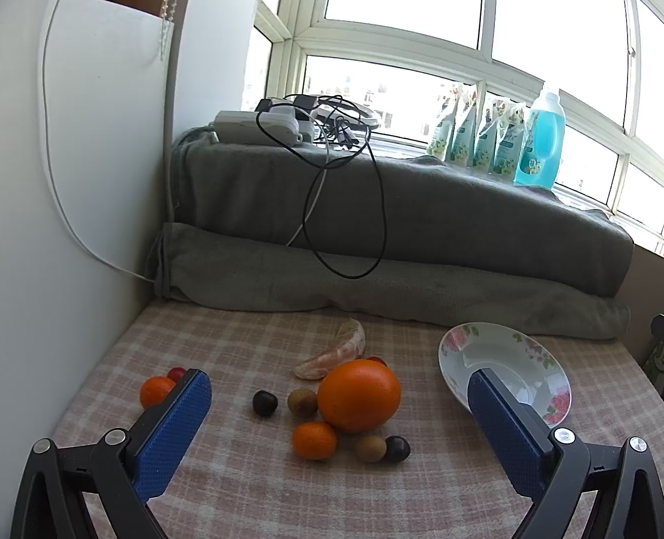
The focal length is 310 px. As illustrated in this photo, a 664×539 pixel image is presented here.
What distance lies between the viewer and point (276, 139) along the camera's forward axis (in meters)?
0.365

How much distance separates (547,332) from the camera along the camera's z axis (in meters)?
0.410

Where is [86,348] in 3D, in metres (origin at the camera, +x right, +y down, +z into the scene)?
(-0.278, 0.085, 0.255)

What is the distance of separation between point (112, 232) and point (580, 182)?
1681 mm

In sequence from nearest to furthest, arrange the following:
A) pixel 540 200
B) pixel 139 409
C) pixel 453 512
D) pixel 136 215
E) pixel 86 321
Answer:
pixel 453 512
pixel 139 409
pixel 86 321
pixel 136 215
pixel 540 200

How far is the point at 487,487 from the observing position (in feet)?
0.641

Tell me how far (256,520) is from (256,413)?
108mm

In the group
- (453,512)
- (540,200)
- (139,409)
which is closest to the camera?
(453,512)

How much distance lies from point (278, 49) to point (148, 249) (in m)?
0.905

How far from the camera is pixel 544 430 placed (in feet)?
0.198

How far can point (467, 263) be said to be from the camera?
42.6 centimetres

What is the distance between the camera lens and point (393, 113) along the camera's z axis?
3.398 ft

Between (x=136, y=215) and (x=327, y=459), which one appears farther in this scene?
(x=136, y=215)

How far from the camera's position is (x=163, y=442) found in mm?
66

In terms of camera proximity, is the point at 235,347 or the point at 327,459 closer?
the point at 327,459

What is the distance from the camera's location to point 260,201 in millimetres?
409

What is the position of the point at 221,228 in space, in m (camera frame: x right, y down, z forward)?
(-0.162, -0.061, 0.427)

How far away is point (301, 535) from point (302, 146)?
1.468 feet

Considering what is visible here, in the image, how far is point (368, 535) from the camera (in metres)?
0.162

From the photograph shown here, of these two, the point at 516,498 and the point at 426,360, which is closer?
the point at 516,498

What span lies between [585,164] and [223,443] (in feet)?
5.442

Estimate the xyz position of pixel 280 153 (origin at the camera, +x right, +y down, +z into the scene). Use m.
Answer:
(-0.069, -0.154, 0.383)

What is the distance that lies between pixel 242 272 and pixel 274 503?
0.291m
